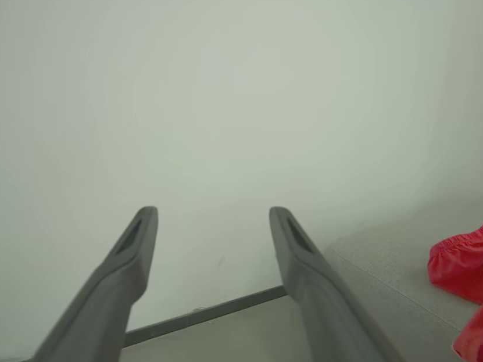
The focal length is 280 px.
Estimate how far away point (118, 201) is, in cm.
72.2
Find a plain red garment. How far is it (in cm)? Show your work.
Location: (466, 255)
Endpoints: (451, 292), (477, 229)
Size in the image = sqrt((477 - 451)**2 + (292 - 229)**2) = 68 px
Real size ~ 11.6 cm
Distance from the camera = focal length * real size / size in the image = 280 * 11.6 / 68 = 47.8 cm
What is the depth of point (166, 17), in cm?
64.0
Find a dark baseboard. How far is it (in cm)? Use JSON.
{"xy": [171, 325], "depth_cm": 88.5}
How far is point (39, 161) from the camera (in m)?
0.632
